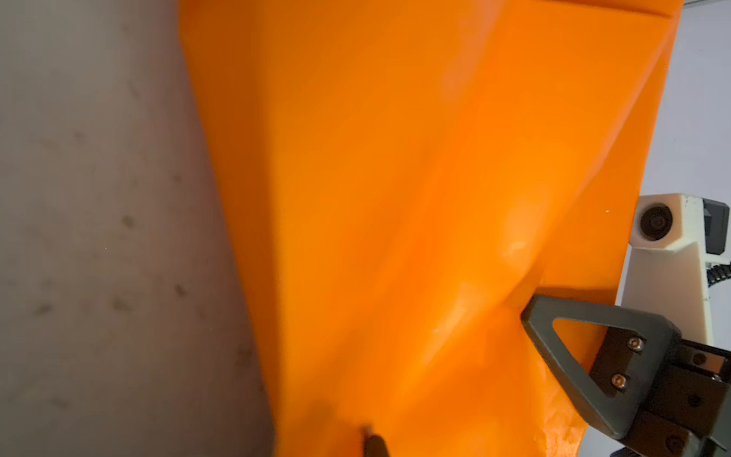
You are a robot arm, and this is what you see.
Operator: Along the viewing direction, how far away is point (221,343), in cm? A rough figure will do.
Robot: Somewhere near 7cm.
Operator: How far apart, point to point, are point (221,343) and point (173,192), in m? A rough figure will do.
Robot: Straight line: 0.03m.
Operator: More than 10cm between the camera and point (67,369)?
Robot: Nope
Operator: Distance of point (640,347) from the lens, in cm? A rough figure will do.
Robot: The camera is 20cm from point (640,347).
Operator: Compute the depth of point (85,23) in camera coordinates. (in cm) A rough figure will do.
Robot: The camera is 5cm from point (85,23).
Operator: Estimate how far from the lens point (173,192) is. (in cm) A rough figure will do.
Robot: About 6cm from the camera.
